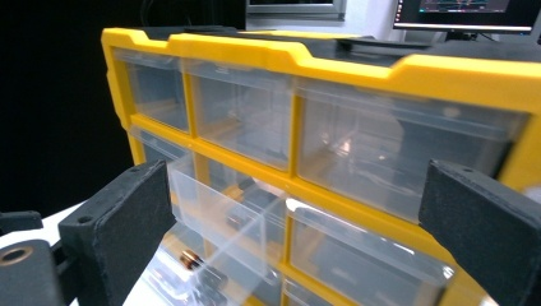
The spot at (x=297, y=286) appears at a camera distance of 10 inches.
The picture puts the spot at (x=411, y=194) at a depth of 7 inches.
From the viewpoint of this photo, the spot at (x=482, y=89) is 5 inches away.
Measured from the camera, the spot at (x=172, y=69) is 10 inches away.
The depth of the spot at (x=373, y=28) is 56 inches.
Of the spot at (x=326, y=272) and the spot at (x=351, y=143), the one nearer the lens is the spot at (x=351, y=143).
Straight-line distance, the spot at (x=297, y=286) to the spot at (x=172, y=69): 9 inches.
